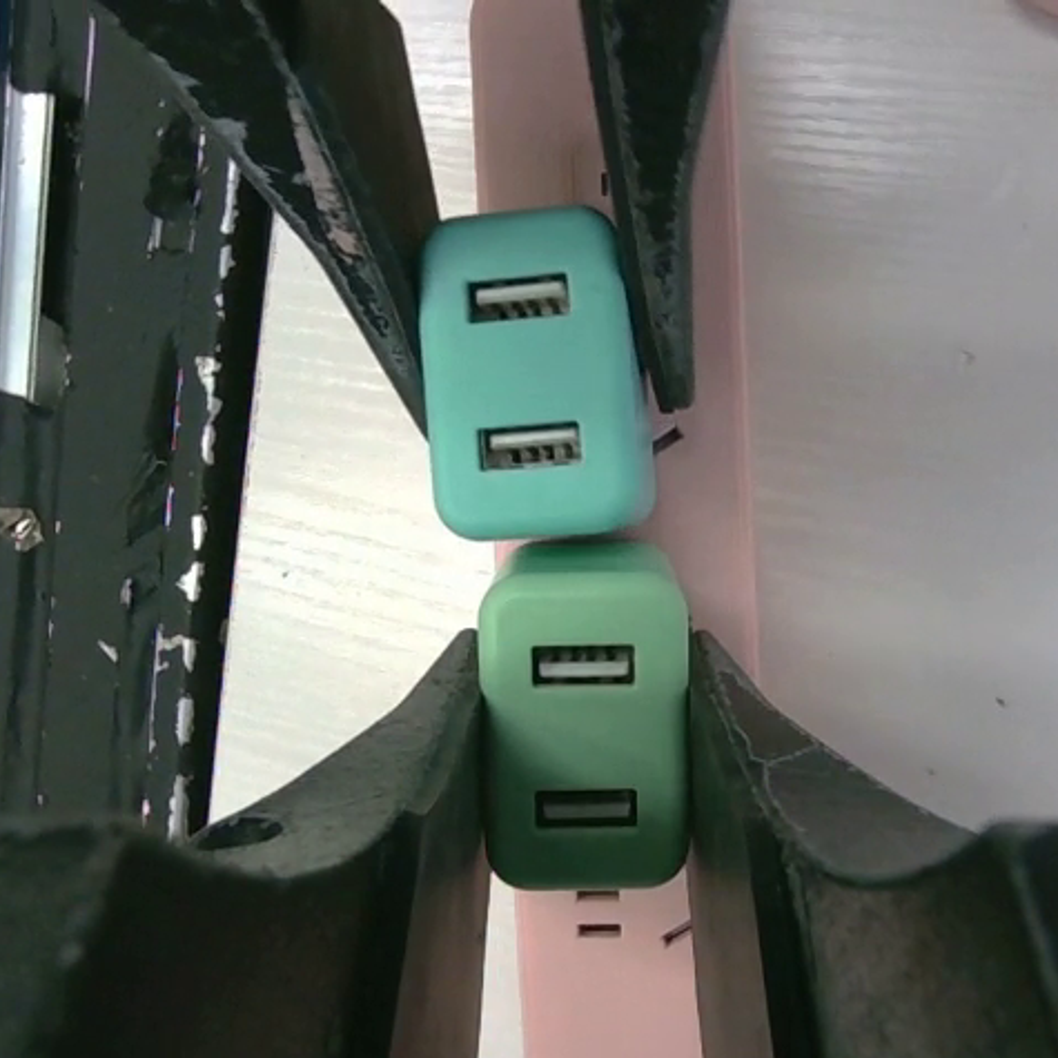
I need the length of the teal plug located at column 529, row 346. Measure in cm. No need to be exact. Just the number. 4
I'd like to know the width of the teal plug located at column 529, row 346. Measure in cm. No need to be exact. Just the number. 3
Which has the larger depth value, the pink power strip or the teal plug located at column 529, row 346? pink power strip
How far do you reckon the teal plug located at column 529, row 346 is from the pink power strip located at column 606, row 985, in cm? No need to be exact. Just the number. 11
